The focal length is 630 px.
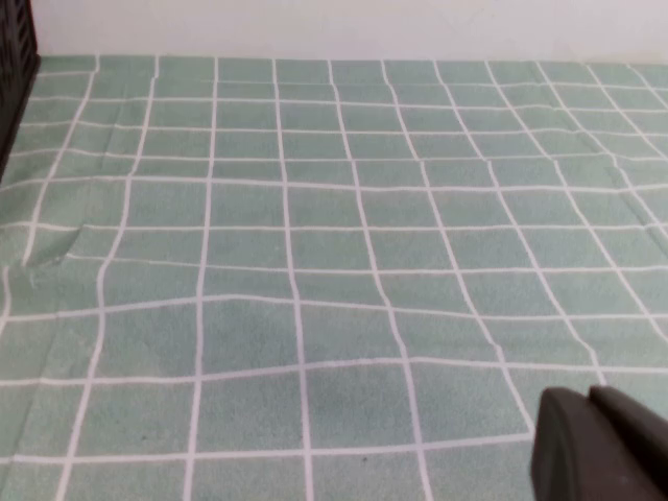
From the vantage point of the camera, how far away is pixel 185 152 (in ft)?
1.073

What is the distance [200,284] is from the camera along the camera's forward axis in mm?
262

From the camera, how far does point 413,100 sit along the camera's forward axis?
1.275ft

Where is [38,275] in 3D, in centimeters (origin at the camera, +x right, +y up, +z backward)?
(-11.6, -0.7, -25.6)

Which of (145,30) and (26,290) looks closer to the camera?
(26,290)

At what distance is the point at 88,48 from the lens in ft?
1.271

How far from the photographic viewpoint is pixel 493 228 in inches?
12.15

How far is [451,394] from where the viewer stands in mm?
236

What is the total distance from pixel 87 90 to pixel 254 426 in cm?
23.5

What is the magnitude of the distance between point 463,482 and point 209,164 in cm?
19.6

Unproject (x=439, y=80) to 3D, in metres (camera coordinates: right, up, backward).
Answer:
(0.074, 0.115, -0.409)

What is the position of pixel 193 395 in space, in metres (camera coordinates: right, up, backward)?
(-0.047, -0.049, -0.225)

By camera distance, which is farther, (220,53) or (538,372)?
(220,53)

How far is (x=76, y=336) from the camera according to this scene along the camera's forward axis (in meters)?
0.238

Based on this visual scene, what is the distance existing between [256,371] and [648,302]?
177 mm

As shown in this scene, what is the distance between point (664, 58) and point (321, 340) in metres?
0.373

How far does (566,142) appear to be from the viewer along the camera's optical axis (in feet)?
1.220

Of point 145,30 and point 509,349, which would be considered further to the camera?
point 145,30

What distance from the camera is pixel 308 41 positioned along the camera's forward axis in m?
0.407

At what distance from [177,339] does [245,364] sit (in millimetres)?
28

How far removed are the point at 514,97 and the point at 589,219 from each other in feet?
0.386
